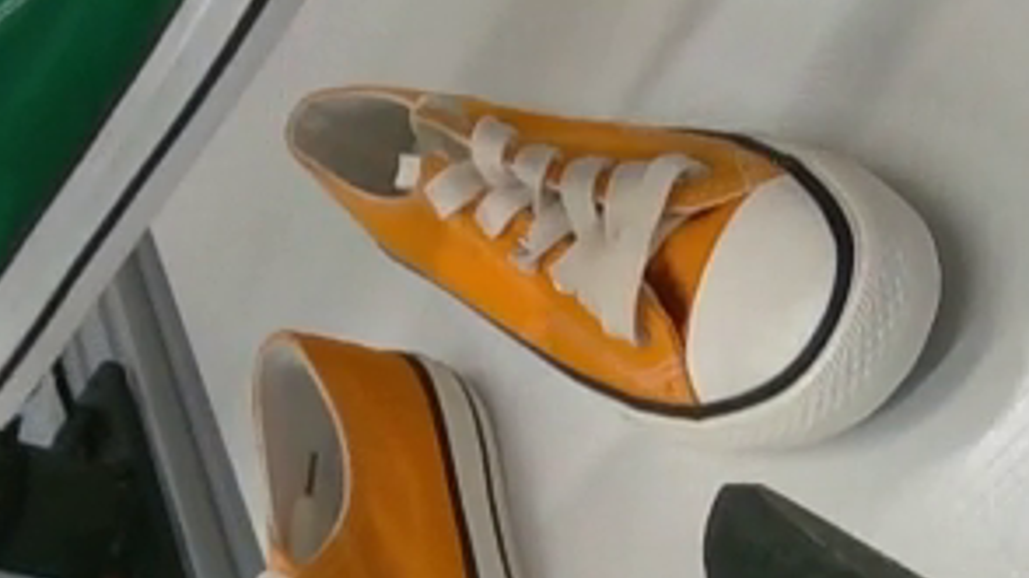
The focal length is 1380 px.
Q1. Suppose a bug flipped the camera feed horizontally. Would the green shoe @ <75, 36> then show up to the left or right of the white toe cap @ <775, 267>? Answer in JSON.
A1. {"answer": "right"}

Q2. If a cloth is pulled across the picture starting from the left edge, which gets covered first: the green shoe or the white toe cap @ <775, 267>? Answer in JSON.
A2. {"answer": "the green shoe"}

